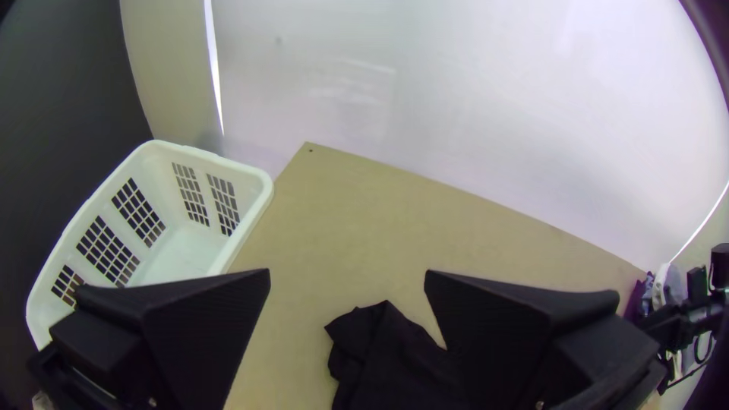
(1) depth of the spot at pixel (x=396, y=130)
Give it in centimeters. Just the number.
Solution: 59.5
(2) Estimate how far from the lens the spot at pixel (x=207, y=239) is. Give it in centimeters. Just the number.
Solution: 62.6
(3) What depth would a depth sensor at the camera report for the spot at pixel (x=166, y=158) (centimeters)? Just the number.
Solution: 50.3
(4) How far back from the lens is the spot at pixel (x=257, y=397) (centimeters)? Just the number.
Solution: 23.5
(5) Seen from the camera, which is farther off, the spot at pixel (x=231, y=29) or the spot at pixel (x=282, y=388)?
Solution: spot at pixel (x=231, y=29)
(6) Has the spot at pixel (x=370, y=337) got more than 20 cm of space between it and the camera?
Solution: Yes.
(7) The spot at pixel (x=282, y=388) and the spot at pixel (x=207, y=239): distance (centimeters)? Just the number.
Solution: 49.7
